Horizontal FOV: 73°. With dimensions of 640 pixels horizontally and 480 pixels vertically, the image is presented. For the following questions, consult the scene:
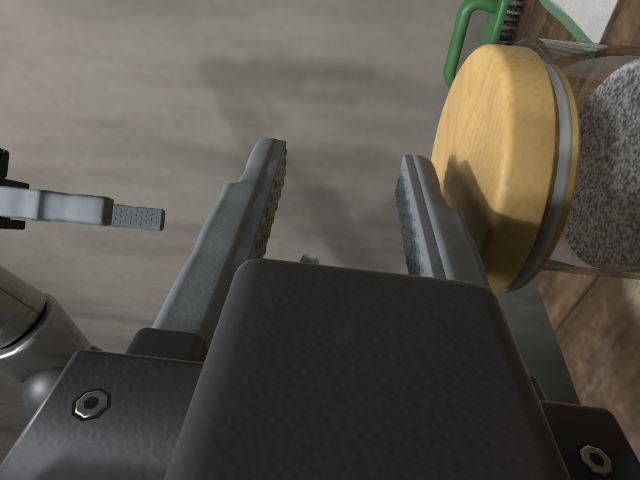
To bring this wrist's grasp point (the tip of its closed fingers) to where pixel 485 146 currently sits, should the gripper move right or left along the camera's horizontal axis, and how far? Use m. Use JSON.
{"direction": "right", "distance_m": 0.047}

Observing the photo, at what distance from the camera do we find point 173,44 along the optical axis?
30.95 inches

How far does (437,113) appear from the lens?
84.1 cm

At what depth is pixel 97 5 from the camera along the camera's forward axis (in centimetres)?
74.9

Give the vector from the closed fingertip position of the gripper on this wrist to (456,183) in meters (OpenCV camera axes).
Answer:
(0.047, 0.005, 0.009)

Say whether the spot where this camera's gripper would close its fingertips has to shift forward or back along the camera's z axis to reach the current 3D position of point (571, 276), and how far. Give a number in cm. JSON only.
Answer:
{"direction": "forward", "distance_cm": 25.2}

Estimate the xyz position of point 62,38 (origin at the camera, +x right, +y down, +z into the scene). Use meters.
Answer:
(-0.470, -0.368, 0.794)

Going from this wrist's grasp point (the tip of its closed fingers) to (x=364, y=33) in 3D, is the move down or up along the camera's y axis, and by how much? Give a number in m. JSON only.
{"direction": "up", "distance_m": 0.328}

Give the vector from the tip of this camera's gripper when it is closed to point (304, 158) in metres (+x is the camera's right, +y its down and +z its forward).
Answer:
(-0.042, -0.148, 0.770)

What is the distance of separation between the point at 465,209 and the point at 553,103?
1.77 inches

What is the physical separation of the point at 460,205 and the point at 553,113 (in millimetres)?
47

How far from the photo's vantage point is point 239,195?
0.407 feet

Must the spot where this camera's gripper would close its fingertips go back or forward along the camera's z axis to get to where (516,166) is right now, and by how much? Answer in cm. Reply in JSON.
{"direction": "back", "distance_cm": 3.6}

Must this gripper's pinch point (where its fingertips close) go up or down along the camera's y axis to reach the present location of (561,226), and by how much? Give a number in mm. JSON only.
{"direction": "down", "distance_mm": 23}

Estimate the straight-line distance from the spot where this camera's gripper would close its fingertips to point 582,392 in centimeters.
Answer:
35.2

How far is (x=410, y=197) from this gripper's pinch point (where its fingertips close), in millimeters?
36

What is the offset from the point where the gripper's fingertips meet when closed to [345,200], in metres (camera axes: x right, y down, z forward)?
(0.051, -0.064, 0.842)

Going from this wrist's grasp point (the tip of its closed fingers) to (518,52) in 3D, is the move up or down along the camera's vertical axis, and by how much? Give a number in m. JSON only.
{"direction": "up", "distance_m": 0.036}

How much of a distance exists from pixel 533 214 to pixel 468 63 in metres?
0.076

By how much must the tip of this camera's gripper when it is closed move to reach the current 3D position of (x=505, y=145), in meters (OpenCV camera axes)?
(0.047, -0.001, -0.035)
